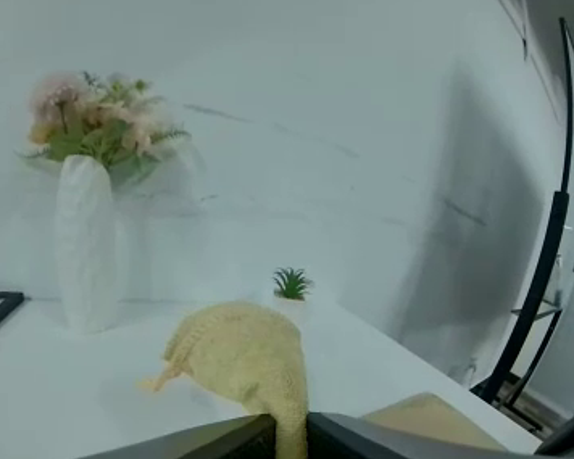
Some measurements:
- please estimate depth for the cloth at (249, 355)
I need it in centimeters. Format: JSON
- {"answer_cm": 10.0}
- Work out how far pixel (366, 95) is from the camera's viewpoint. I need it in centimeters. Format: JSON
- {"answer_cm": 48.8}
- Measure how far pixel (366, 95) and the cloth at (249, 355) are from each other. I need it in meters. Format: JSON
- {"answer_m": 0.547}
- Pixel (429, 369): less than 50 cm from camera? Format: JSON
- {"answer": true}
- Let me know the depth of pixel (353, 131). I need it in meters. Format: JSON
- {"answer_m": 0.486}
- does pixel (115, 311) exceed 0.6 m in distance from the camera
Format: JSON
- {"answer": false}
